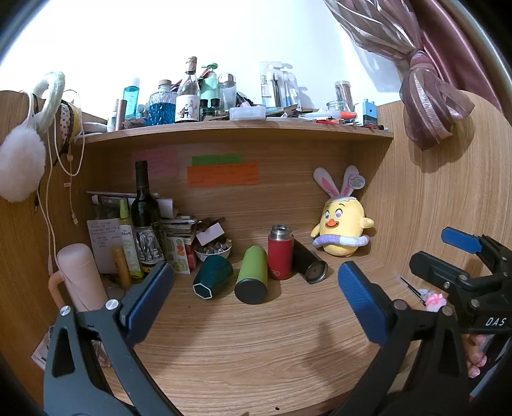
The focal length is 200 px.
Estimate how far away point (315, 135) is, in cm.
45.9
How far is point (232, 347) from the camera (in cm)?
25.5
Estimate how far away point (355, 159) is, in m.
0.577
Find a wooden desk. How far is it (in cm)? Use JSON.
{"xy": [256, 346], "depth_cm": 25.9}
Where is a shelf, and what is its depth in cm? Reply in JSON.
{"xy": [237, 128], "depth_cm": 34.1}
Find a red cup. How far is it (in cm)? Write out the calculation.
Pixel: (281, 253)
Edge pixels: (267, 252), (292, 252)
Apparent size = 292 - 267 = 25 px
Real size ~ 5.9 cm
Depth = focal length * real size / apparent size = 200 * 5.9 / 25 = 47.2 cm
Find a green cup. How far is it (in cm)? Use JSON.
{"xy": [252, 274], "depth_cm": 37.4}
